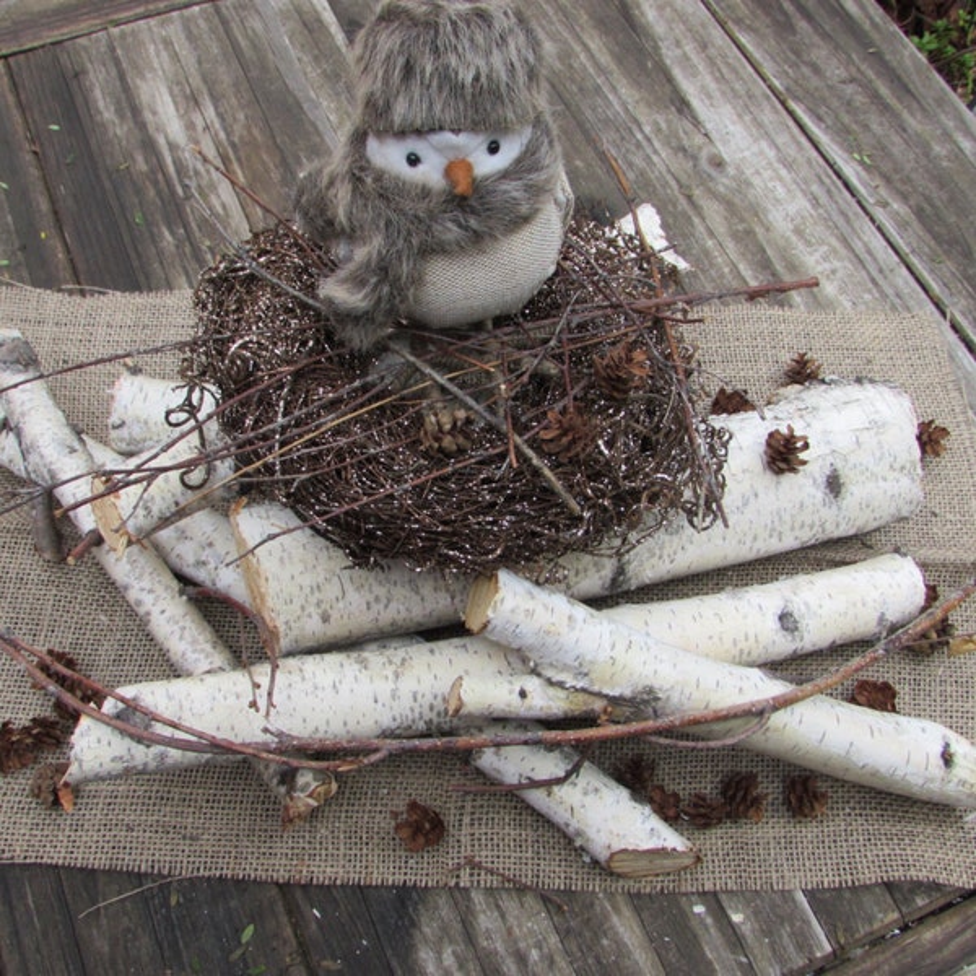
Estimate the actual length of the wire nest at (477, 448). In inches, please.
Roughly 9.3 inches
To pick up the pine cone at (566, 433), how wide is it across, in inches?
Roughly 0.9 inches
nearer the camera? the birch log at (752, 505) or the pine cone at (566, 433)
The pine cone
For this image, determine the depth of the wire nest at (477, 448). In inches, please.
Roughly 23.6 inches
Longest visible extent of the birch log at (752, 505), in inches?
Roughly 13.3 inches
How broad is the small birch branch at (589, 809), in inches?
Roughly 1.3 inches
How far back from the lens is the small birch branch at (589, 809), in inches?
Roughly 25.8 inches
